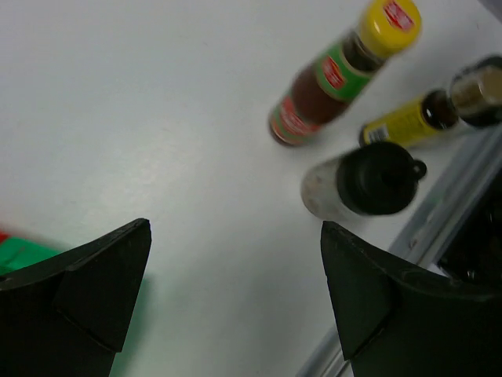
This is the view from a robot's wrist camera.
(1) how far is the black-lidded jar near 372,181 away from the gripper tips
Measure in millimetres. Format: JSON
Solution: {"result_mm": 138}
